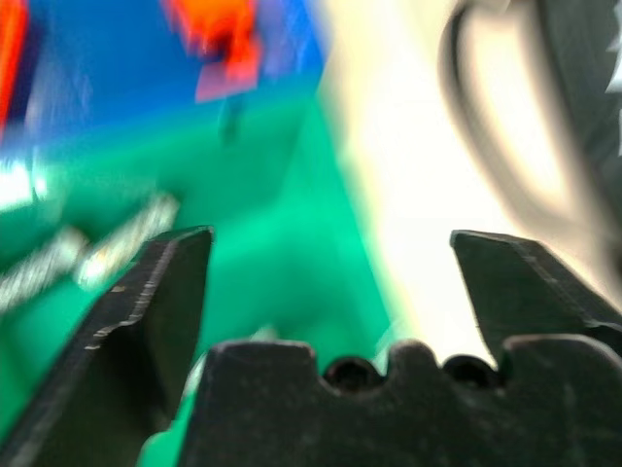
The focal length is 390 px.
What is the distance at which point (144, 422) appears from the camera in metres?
0.07

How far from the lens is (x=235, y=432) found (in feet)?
0.14

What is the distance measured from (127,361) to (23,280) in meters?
0.15

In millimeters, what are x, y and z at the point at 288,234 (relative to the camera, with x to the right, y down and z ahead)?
(-10, 1, 217)

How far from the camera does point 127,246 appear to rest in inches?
7.40

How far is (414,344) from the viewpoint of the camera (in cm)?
5.6

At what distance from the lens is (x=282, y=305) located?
0.705 feet

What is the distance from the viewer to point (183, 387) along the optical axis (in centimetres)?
7.5

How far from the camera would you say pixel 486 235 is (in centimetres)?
8.9

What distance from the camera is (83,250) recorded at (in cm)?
18.2

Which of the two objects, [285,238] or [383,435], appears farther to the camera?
[285,238]

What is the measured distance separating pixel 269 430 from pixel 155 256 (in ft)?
0.14

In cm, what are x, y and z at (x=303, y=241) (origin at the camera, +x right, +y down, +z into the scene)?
(-0.1, 0.5, 21.5)

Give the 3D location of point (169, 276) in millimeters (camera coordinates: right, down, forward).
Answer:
(-25, 8, 71)

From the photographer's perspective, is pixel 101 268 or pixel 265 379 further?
pixel 101 268

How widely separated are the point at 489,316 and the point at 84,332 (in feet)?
0.27

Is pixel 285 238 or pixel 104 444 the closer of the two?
pixel 104 444

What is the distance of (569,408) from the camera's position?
0.04 meters

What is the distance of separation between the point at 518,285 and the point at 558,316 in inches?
0.44

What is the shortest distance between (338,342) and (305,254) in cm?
5.2
